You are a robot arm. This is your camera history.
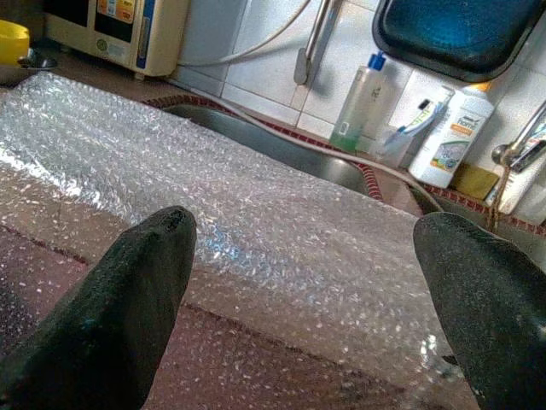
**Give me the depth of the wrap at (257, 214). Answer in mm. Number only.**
295

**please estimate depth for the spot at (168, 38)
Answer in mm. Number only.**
670

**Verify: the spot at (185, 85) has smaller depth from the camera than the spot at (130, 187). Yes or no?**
no

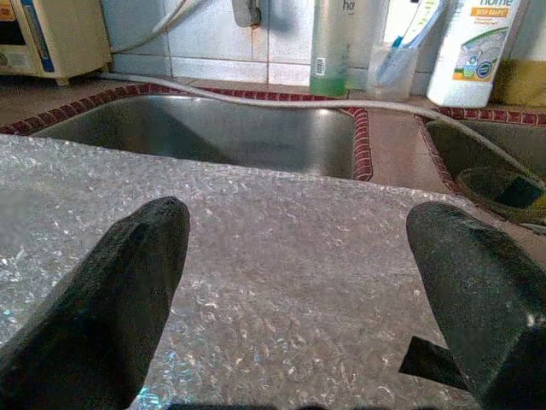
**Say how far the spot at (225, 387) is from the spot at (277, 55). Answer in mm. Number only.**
580

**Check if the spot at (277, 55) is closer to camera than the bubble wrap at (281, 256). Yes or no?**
no

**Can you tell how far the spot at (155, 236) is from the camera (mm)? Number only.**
78

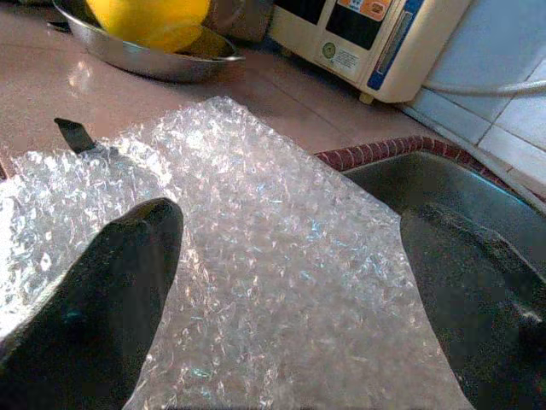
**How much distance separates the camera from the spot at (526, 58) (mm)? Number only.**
450

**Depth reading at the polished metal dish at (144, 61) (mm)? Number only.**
286

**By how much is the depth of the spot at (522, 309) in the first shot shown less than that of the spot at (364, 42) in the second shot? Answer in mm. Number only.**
488

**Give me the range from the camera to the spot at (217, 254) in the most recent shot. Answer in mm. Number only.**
123

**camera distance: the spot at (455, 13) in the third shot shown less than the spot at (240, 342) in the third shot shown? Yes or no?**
no

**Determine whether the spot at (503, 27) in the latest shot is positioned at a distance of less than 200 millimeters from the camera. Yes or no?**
no

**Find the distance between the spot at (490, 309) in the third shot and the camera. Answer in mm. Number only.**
65

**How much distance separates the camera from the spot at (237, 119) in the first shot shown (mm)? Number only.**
735

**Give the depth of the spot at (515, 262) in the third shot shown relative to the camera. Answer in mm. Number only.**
65

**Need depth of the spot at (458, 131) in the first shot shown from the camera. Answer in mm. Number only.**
673

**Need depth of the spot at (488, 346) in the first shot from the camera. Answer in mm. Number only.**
71

